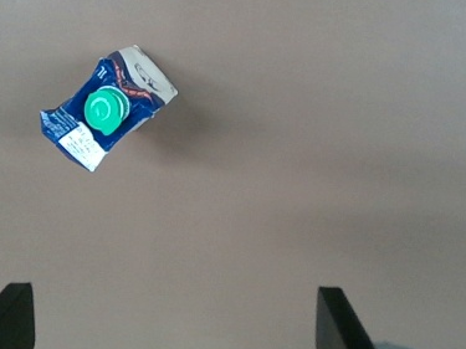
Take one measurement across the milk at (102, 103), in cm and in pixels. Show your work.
Actual size ~ 5.2 cm
Opposite edges: (85, 84), (129, 132)
Apparent size = sqrt((129 - 85)**2 + (132 - 84)**2) = 65 px
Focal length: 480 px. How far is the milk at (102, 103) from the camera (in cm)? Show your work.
Depth = focal length * actual size / apparent size = 480 * 5.2 / 65 = 38.4 cm
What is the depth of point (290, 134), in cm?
57.7
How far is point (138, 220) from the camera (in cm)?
60.1
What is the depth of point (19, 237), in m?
0.608
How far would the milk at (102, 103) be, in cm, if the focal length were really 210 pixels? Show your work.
Depth = focal length * actual size / apparent size = 210 * 5.2 / 65 = 16.8 cm
